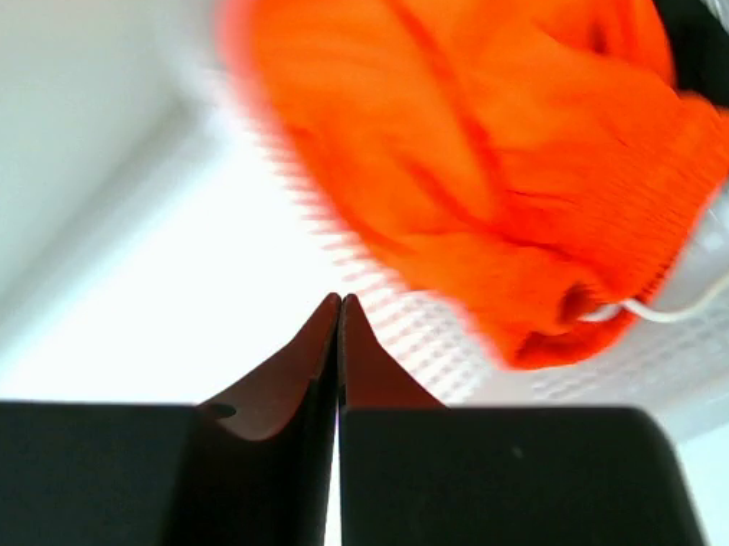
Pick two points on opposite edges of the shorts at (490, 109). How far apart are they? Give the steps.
True size: about 19.6 cm
Endpoints: (331, 209), (654, 7)
Size in pixels = sqrt((654 - 331)^2 + (209 - 7)^2) = 381 px
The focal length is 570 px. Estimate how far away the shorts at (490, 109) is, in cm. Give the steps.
Distance from the camera = focal length * true size / size in pixels = 570 * 19.6 / 381 = 29.3 cm
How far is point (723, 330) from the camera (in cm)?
33.1
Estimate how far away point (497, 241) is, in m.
0.303
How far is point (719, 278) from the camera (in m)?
0.327
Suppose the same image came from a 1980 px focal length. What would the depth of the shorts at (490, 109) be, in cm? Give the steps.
Distance from the camera = focal length * true size / size in pixels = 1980 * 19.6 / 381 = 101.9 cm
